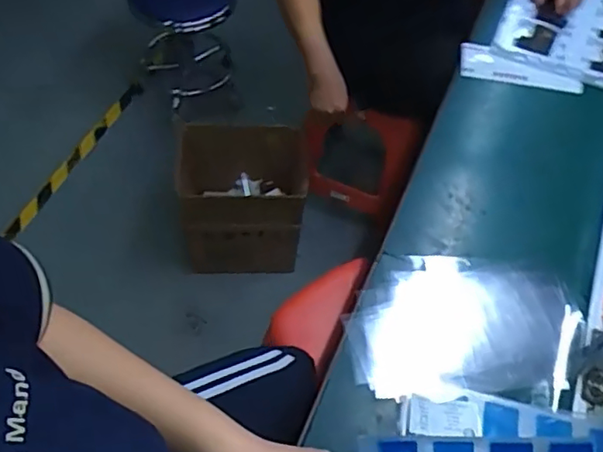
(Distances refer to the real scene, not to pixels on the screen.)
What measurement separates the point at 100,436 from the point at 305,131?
47.51 inches

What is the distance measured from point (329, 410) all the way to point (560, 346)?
1.009ft

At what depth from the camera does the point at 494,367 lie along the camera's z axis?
0.76 m

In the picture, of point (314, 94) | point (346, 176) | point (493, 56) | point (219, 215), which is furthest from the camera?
point (346, 176)

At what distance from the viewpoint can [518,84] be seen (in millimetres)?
1056

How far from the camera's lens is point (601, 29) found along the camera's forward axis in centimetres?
111.8

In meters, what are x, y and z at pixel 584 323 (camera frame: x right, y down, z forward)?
(0.377, 0.131, 0.779)

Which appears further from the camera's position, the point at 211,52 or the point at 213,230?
the point at 211,52

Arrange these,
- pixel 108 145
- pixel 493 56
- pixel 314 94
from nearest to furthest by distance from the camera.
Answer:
pixel 493 56 → pixel 314 94 → pixel 108 145

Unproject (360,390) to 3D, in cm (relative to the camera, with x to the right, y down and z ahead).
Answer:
(7.4, 21.0, 73.2)

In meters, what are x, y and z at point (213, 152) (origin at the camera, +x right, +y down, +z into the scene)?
(-0.233, -0.195, 1.528)

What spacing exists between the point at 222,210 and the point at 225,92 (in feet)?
2.26

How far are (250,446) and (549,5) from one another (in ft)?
3.46

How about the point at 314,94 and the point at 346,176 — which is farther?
the point at 346,176

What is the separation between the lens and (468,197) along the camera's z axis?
94.3 centimetres

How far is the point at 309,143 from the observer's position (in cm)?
148.9

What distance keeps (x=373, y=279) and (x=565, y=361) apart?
26.7 cm

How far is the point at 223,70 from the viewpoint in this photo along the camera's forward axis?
6.775 ft

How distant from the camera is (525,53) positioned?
106.6 cm

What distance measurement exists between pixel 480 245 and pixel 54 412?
0.72m

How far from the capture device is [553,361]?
2.495 ft

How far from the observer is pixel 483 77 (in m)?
1.06

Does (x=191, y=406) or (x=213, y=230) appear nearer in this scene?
(x=191, y=406)
